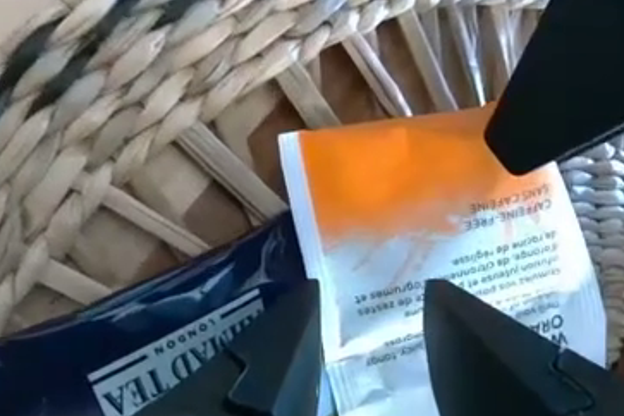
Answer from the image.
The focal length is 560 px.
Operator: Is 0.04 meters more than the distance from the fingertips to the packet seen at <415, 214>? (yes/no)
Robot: Yes.
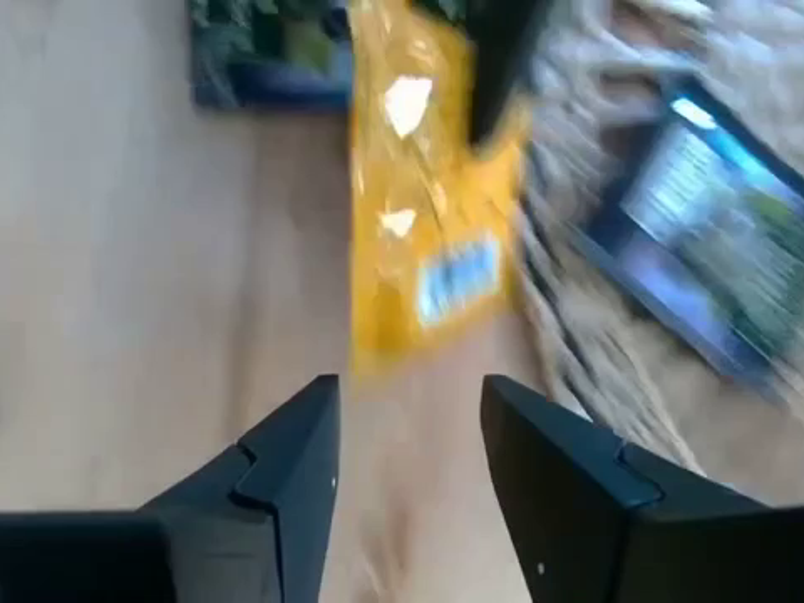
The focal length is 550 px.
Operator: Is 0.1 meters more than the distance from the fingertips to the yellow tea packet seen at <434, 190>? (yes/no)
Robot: Yes.
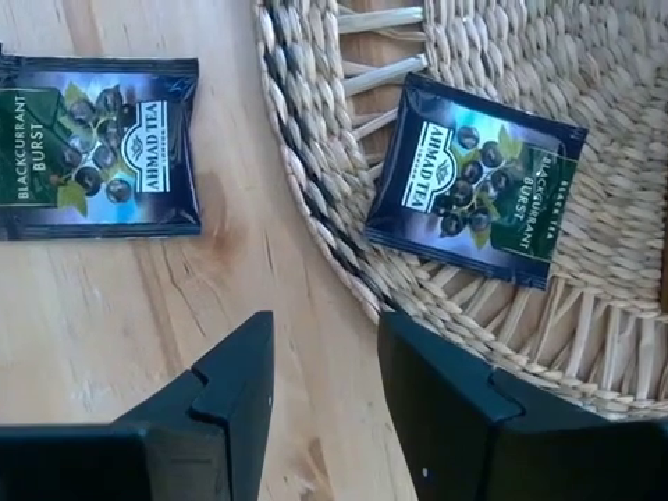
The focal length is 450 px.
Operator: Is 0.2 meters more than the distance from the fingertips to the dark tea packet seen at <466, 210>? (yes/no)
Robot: Yes.
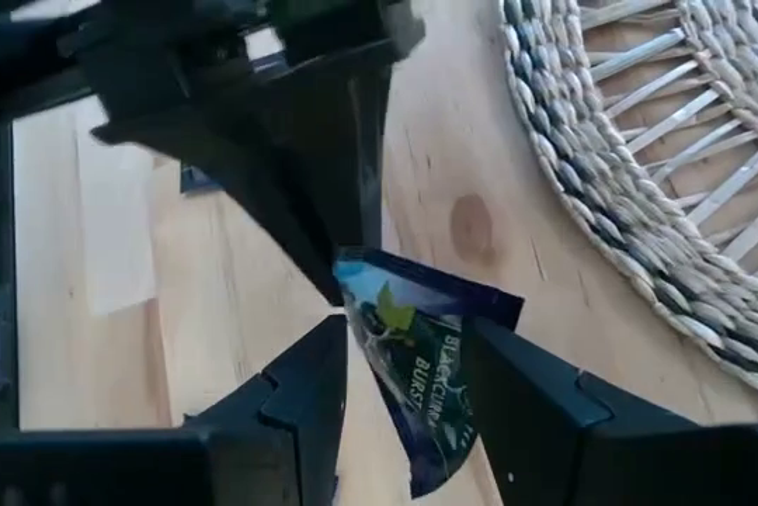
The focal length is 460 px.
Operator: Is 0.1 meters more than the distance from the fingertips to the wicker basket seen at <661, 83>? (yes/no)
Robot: No.
